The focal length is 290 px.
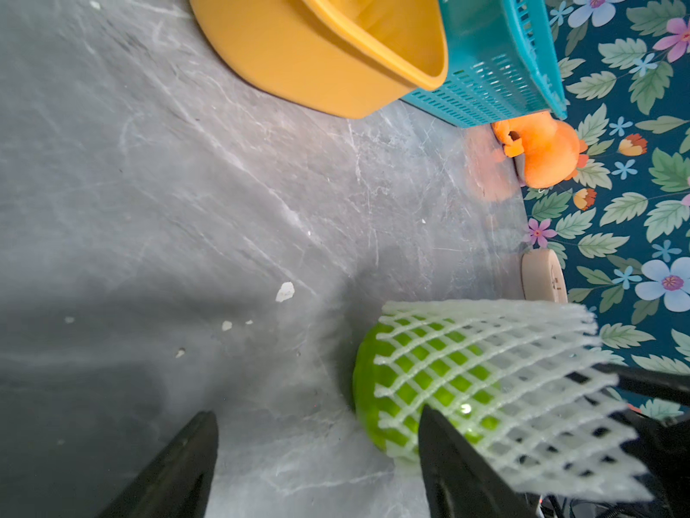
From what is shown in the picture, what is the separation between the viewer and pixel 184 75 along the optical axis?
0.430 ft

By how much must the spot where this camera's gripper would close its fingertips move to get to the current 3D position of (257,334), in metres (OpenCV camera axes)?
(-0.036, -0.017, 0.042)

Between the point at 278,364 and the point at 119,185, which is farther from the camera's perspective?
the point at 278,364

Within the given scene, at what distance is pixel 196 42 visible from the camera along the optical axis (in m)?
0.14

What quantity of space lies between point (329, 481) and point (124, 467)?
101 mm

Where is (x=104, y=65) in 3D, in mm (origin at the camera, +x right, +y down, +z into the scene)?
(-95, -71, 107)

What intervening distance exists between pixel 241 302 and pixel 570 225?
0.74 meters

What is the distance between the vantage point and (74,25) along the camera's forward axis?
0.335 ft

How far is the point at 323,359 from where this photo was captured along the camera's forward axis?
16.4 cm

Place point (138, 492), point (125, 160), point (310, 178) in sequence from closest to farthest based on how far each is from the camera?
point (138, 492)
point (125, 160)
point (310, 178)

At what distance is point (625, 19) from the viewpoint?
0.57m

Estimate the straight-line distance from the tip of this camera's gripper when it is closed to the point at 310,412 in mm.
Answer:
63

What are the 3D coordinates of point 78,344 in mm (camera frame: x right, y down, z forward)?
(-88, 26, 89)

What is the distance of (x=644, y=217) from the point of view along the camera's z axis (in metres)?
0.58

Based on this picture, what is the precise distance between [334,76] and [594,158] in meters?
0.69

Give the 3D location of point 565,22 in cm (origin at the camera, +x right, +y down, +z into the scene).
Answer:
(44.3, -44.6, 62.1)

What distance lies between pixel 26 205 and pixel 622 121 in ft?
2.72

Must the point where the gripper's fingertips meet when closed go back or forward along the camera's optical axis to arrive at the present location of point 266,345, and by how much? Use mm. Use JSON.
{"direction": "forward", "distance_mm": 45}

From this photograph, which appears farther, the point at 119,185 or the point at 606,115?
the point at 606,115

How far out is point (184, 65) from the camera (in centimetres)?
13.2

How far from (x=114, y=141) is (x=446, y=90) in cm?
26.7

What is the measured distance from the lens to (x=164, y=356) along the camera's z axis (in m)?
0.11

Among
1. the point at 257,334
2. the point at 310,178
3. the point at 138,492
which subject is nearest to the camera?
the point at 138,492

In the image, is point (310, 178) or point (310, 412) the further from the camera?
point (310, 178)

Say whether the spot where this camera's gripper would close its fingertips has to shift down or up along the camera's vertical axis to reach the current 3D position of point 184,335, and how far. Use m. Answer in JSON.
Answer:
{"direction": "up", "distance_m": 0.022}

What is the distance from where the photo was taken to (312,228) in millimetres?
175

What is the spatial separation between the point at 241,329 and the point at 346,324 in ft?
0.23
